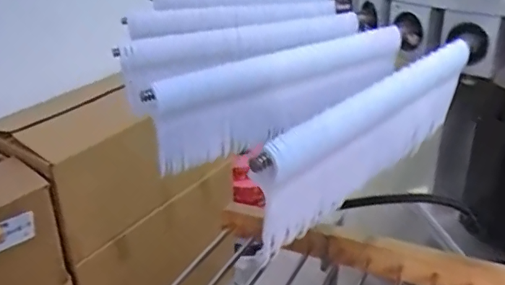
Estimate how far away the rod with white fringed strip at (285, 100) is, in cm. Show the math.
Edges: (155, 128), (394, 69)
True size ≈ 17.9 cm
Size in pixels = √((394 - 155)² + (128 - 69)²) = 246 px
Focal length ≈ 480 px
Distance = focal length × true size / size in pixels = 480 × 17.9 / 246 = 34.9 cm
